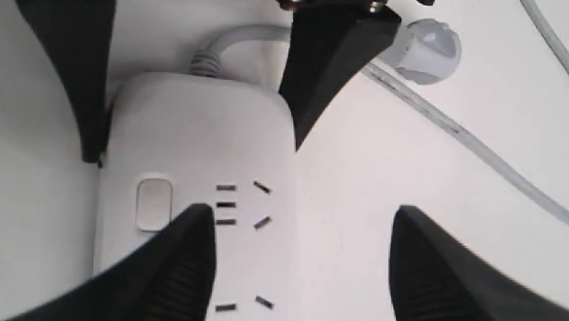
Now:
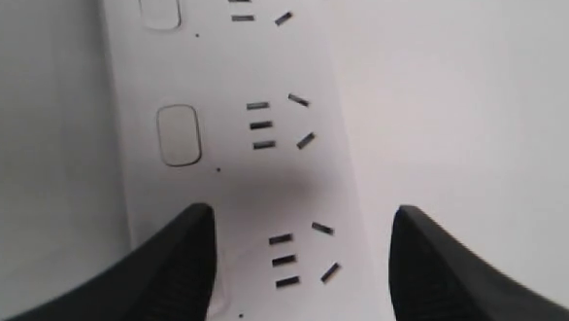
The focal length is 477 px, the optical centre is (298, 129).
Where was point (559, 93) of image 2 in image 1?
out of view
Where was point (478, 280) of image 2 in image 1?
on the gripper
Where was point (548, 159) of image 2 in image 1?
out of view
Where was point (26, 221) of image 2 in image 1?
out of view
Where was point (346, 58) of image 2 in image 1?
out of view
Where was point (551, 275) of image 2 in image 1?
out of view
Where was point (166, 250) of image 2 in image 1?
on the gripper
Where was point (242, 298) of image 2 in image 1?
out of view
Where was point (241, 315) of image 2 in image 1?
out of view
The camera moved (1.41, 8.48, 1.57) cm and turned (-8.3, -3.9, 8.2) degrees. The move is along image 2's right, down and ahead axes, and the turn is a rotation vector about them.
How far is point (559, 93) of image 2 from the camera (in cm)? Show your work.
Match in image 1: out of view, so can't triangulate
Depth ≈ 25.2 cm
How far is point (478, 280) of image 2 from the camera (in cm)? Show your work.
Match in image 1: it moves with the camera, so can't triangulate
Depth ≈ 8.1 cm
